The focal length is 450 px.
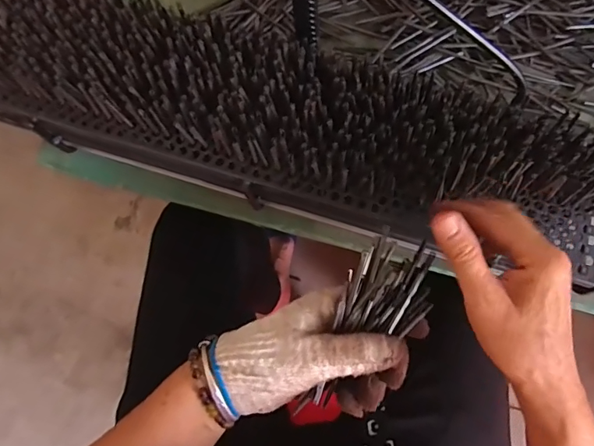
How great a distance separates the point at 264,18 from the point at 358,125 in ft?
0.76

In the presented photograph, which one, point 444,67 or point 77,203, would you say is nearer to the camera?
point 444,67

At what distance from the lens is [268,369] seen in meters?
0.30

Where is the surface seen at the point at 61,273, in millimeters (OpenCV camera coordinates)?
(-547, 113, 1133)

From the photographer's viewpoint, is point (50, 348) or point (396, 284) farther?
point (50, 348)

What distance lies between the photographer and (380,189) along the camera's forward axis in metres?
0.37

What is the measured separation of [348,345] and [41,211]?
103.0 centimetres

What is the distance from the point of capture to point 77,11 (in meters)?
0.41

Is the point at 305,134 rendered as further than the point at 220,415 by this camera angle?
Yes

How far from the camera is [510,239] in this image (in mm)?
267

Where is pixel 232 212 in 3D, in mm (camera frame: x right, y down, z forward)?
(-64, -12, 475)

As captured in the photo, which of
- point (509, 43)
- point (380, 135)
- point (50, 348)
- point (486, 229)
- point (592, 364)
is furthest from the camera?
point (50, 348)

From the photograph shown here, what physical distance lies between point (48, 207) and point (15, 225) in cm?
9.3

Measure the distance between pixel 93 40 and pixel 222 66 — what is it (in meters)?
0.12

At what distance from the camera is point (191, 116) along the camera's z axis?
37.6cm

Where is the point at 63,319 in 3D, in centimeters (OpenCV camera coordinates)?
(-52.1, 21.2, 109.8)

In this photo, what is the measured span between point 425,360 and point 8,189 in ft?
3.46

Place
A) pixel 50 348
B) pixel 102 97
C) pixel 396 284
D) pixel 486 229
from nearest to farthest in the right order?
pixel 486 229 < pixel 396 284 < pixel 102 97 < pixel 50 348

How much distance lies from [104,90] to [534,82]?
1.438ft

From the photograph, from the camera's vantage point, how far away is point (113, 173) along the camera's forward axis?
511 mm

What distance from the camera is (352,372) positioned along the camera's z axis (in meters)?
0.30

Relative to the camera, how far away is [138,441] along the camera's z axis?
12.01 inches

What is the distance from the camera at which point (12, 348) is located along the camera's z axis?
3.600ft
